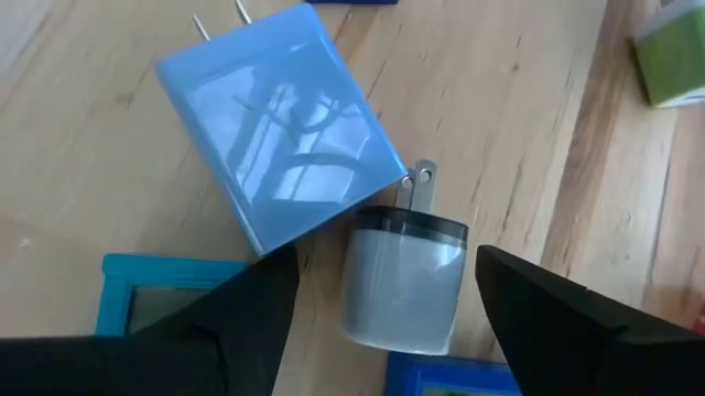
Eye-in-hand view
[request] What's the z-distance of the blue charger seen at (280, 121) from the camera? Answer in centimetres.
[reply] approx. 9.1 cm
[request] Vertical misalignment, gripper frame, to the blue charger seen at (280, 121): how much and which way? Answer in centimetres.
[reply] 4.2 cm up
